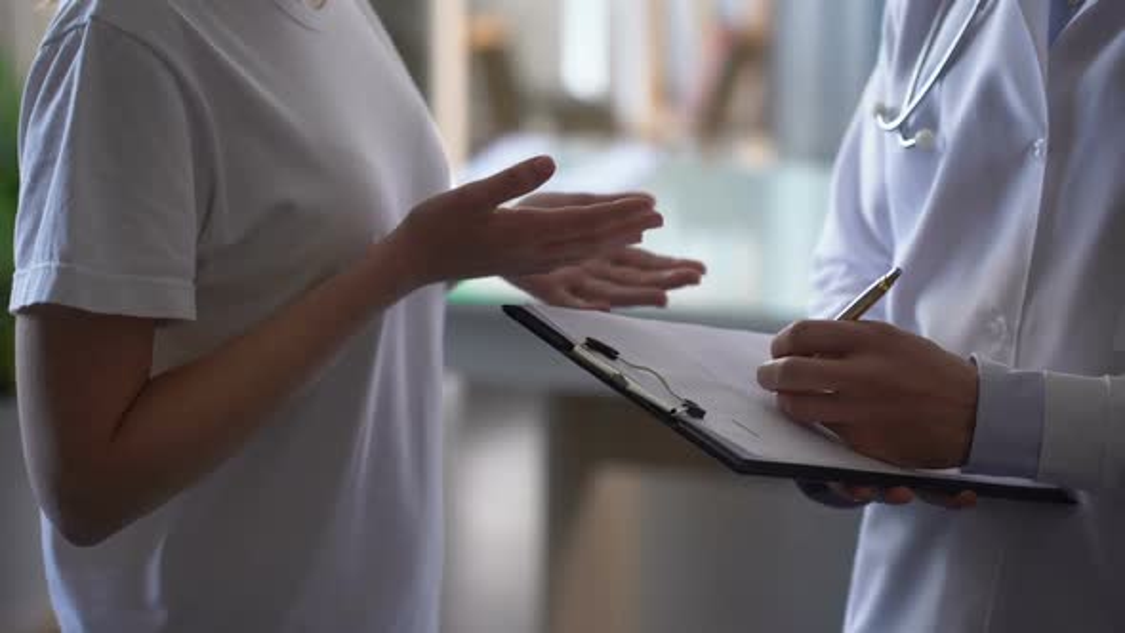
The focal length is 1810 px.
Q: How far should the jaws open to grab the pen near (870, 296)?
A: 1.1 cm
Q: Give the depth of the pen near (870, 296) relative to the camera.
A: 116.4 cm
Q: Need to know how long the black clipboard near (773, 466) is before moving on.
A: 35.3 cm
